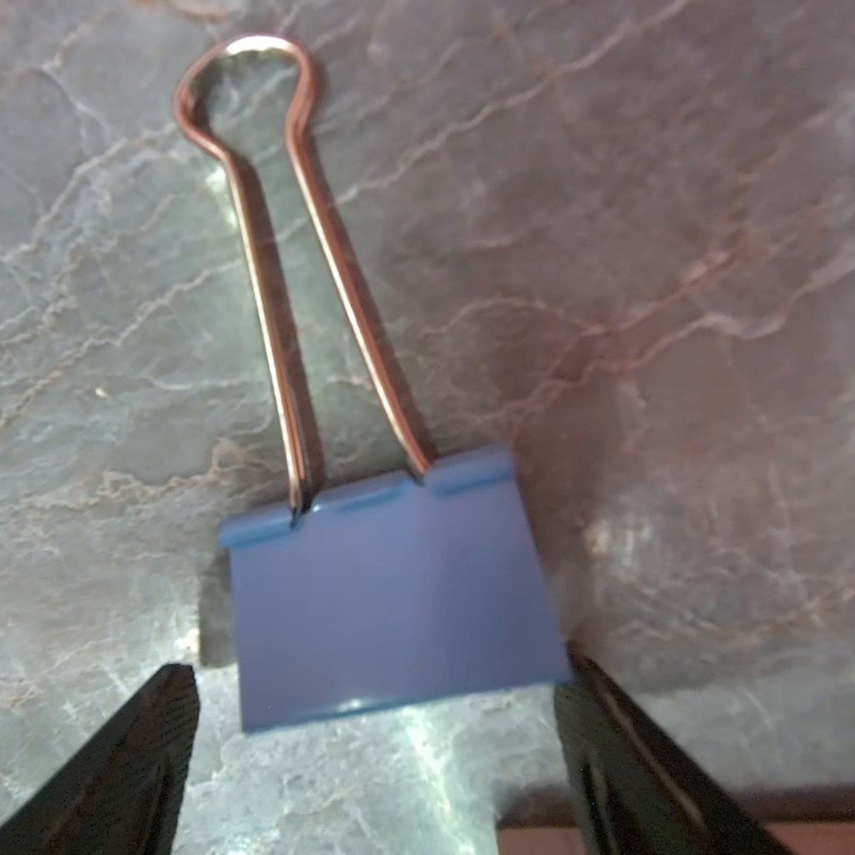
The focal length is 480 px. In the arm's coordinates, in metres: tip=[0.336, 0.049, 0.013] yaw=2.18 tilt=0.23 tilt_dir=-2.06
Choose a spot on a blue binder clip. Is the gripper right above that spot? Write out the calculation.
Blue binder clip: pixel (451, 630)
Going straight down, the gripper lands at: (375, 671)
Gap right in the image ≈ 0.013 m
Gap up in the image ≈ 0.022 m
Image right, in the arm's axes = (cos(yaw), sin(yaw)) = (cos(2.18), sin(2.18)) = (-0.572, 0.820)
Image up, in the arm's axes = (-sin(yaw), cos(yaw)) = (-0.820, -0.572)
Move = gap right × image right + gap up × image up = 0.013 × (-0.572, 0.820) + 0.022 × (-0.820, -0.572) = (-0.025, -0.002) m
New position = tip + move = (0.336, 0.049) + (-0.025, -0.002) = (0.311, 0.047) m
Length of the move = √((-0.025)² + (-0.002)²) = 0.025 m
Lined up (within 0.02 m)? 0.025 ≥ 0.02, so no
